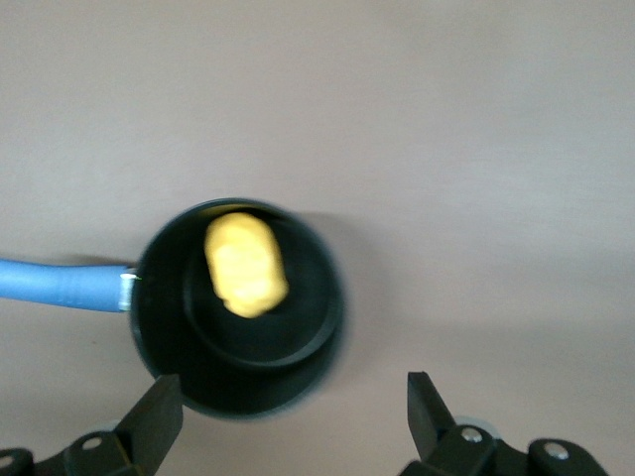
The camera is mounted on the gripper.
Q: lateral offset of the potato from the end effector's fingertips. I need it in millimetres.
=> 51 mm to the left
Looking at the wrist camera feed, what's the up/down separation between the potato and the gripper's pointing line? I need it in millimetres.
=> 20 mm up
How far forward of the tool tip is the potato, along the tool axis? I need it in millimetres.
=> 167 mm
